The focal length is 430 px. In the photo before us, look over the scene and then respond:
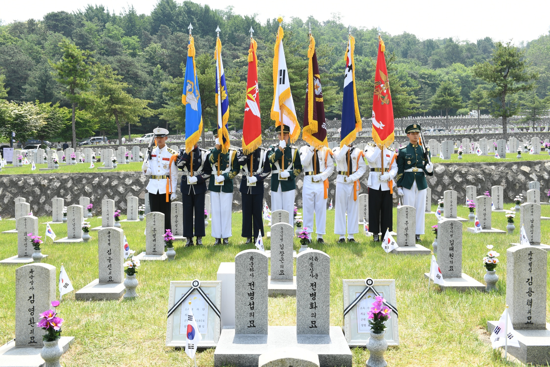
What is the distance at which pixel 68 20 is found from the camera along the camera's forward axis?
7538 centimetres

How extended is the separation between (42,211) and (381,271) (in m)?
15.0

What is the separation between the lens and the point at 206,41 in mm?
66750

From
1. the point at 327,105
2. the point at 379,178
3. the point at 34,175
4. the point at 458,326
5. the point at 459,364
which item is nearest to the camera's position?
the point at 459,364

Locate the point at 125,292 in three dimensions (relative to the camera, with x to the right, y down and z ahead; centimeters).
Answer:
(-213, 155, 616)

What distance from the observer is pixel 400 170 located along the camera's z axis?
9742 millimetres

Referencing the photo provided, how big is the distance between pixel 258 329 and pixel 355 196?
18.4 ft

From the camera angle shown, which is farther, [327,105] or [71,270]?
[327,105]

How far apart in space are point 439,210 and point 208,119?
68.8 ft

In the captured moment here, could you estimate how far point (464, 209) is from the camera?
15070 millimetres

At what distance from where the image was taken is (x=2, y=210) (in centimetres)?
1695

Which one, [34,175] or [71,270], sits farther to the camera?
[34,175]

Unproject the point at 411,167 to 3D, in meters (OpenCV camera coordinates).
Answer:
(3.06, -0.35, 9.65)

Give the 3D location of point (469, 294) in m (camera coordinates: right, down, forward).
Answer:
(2.67, 1.52, 5.92)

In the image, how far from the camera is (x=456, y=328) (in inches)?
194

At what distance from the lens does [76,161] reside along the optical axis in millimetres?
23203

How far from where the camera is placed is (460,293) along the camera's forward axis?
5992 millimetres

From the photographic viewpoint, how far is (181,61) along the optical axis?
2281 inches

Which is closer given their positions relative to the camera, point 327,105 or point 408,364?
point 408,364

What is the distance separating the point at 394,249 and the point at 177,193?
409 inches

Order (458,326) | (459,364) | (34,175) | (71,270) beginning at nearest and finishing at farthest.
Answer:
(459,364) < (458,326) < (71,270) < (34,175)

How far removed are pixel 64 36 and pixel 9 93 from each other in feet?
84.8

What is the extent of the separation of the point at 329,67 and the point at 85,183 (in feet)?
220
